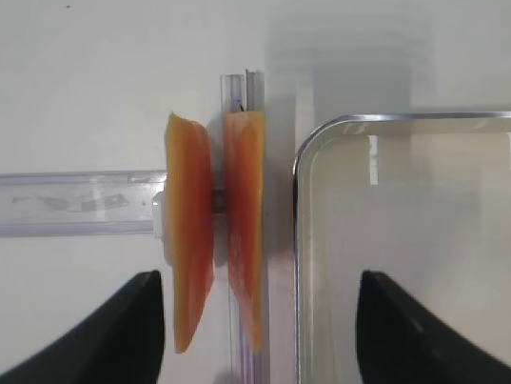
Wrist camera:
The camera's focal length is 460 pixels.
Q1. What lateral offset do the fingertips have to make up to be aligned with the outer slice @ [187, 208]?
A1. Looks like 2.6 centimeters left.

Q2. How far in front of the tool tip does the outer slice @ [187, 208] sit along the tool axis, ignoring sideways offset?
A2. 5.2 centimeters along the approach axis.

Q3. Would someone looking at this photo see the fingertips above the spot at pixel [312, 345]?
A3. Yes.

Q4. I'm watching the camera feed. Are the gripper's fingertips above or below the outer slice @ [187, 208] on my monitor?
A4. In the 2D image, the gripper's fingertips are below the outer slice @ [187, 208].

